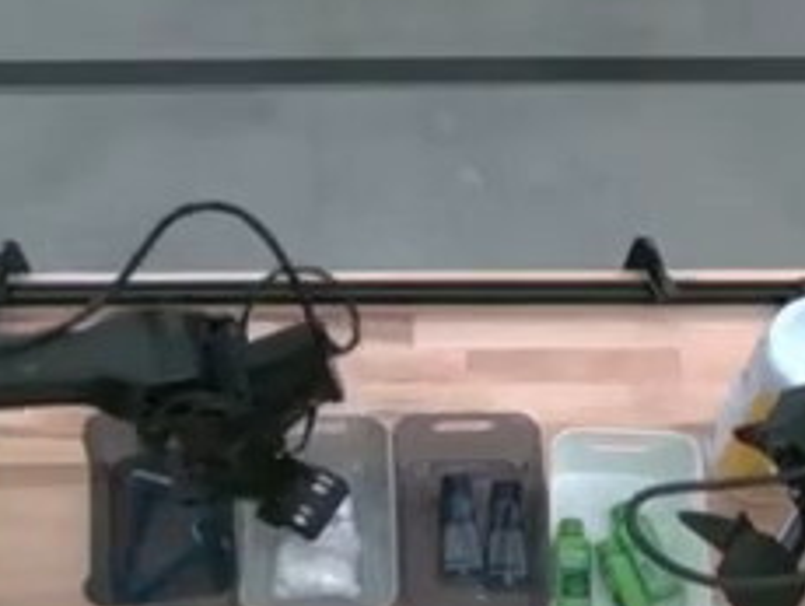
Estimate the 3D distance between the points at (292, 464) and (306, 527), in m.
0.065
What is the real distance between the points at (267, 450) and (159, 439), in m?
0.103
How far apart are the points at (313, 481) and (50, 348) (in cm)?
23.9
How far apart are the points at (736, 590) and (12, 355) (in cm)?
47.3
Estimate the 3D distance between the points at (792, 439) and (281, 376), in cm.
34.7
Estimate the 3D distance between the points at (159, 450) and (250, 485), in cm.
9.4
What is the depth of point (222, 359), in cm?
79.0
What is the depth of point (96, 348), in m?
0.737
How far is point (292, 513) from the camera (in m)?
0.867
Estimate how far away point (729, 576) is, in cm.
66.3
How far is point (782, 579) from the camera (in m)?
0.669
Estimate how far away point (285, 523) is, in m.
0.872
